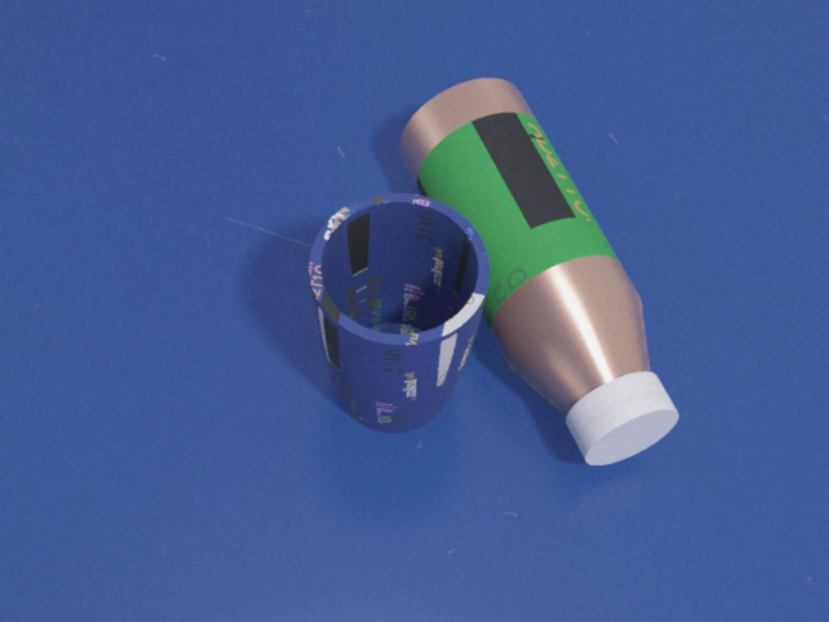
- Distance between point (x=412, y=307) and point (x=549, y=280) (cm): 4.8
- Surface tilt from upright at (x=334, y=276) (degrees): 4
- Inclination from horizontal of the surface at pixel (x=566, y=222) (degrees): 17
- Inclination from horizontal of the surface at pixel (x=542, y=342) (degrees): 53
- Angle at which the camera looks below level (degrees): 59
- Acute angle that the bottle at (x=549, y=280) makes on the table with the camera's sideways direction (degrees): 67
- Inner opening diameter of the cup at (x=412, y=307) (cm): 4.3
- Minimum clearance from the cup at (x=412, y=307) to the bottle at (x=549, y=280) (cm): 0.8
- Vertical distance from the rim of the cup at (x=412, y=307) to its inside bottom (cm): 5.9
